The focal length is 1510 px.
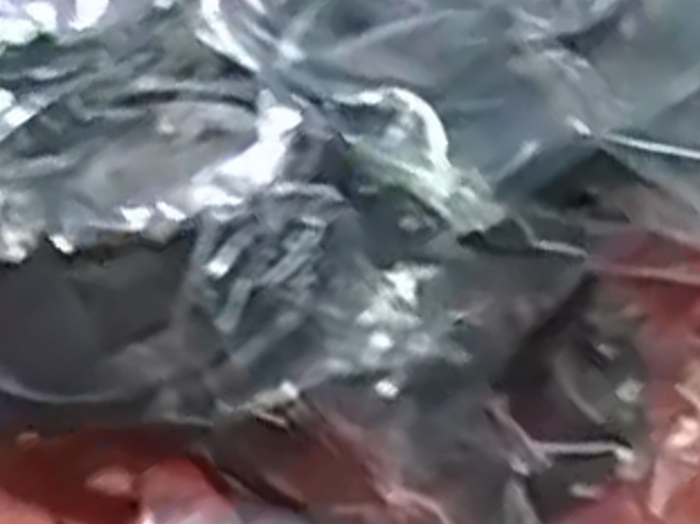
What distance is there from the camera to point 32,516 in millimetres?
734

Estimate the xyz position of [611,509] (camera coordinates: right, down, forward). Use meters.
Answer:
(0.124, 0.118, 0.719)

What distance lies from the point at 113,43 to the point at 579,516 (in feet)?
1.184

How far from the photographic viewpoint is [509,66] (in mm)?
764

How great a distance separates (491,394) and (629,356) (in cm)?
7.8

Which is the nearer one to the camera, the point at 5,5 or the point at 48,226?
the point at 48,226

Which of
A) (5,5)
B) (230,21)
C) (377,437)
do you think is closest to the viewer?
(377,437)

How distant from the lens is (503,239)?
72.2cm

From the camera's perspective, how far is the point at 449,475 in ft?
2.325

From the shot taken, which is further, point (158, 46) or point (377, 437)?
point (158, 46)

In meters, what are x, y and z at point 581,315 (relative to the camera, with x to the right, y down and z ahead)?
(0.122, 0.028, 0.790)

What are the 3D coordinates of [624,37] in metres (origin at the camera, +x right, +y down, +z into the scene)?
(0.147, -0.120, 0.798)

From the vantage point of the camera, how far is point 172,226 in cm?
73.8

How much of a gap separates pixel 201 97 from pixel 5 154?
104 millimetres

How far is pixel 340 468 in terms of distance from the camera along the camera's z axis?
72.3cm

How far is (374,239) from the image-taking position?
739 mm

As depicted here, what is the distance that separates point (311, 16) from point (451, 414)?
0.748 ft

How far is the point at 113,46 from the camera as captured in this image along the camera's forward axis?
2.739 feet

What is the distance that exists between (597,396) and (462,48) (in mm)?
188

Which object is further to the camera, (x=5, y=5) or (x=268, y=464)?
(x=5, y=5)

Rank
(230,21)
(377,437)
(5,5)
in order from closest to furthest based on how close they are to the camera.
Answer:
(377,437) < (230,21) < (5,5)

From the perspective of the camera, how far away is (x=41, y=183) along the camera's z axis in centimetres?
78.3

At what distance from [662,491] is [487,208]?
16.3 centimetres
